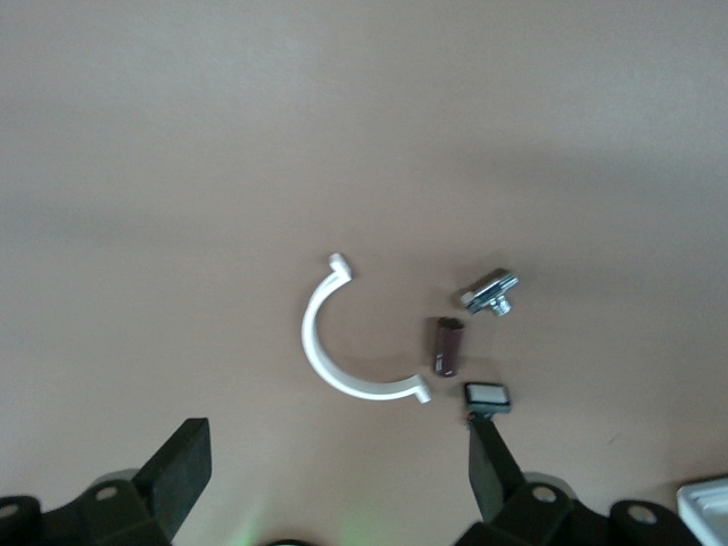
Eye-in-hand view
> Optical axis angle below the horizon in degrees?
69
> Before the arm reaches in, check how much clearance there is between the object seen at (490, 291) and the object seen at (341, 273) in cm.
8.9
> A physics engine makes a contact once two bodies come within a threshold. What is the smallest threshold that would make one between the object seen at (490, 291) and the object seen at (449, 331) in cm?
1.6
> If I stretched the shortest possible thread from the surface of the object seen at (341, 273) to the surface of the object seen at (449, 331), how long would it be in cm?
1.7
